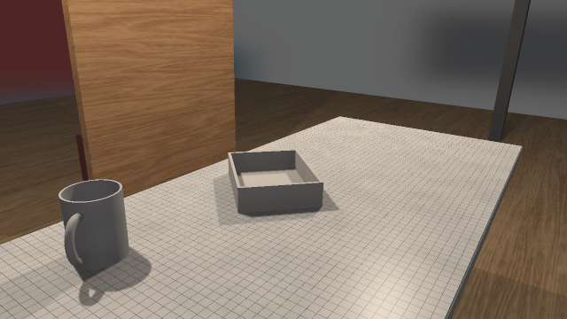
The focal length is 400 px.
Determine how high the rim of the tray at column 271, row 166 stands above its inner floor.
3.9 cm
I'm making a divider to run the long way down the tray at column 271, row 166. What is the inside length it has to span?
16.8 cm
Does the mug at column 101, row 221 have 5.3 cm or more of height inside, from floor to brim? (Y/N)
Y
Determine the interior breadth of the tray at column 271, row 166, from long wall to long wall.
13.0 cm
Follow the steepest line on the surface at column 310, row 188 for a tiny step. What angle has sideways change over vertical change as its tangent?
1 degree
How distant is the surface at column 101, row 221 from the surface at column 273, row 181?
34.3 cm
